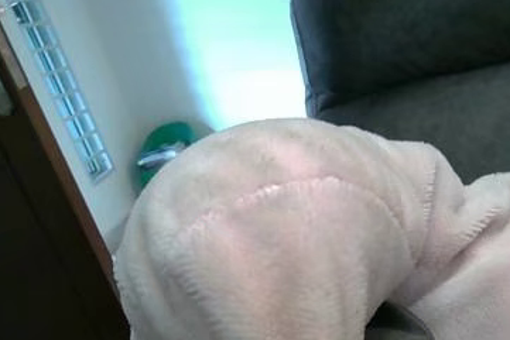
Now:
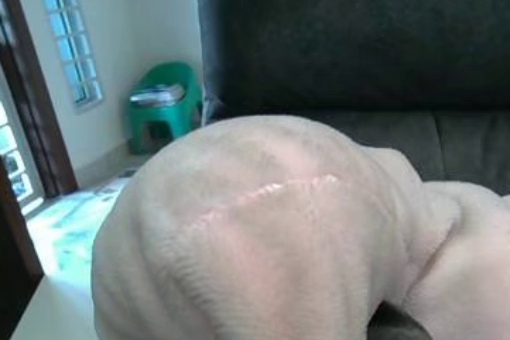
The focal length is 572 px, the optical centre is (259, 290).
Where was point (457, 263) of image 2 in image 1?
moved
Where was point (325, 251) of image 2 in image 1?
moved
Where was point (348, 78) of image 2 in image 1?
[449, 44]
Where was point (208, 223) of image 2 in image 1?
moved
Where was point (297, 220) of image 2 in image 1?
moved
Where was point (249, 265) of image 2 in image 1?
moved
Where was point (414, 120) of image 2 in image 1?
out of view
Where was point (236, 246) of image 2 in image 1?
moved
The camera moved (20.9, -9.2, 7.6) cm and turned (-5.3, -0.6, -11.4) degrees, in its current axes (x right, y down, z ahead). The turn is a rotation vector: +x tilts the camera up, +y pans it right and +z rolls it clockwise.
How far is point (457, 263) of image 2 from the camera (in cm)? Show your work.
In image 1: it moved, so can't triangulate
Depth ≈ 11.1 cm
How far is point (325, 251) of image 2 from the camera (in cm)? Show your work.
In image 1: it moved, so can't triangulate
Depth ≈ 6.5 cm
